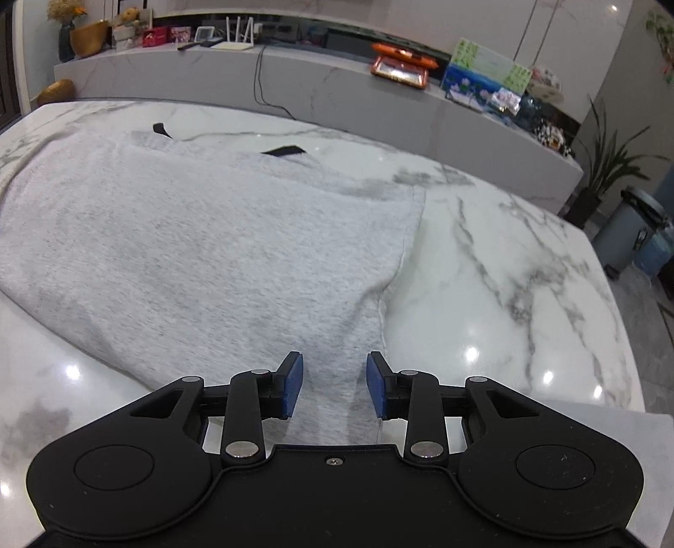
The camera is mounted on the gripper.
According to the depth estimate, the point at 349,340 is 15.2 cm from the camera.
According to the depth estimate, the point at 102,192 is 21.8 cm from the camera.
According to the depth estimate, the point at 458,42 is 102.5 cm from the camera.
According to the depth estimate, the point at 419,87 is 106.1 cm from the camera.
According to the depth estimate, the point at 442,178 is 35.8 cm from the camera.
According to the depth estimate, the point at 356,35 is 115.4 cm from the camera.
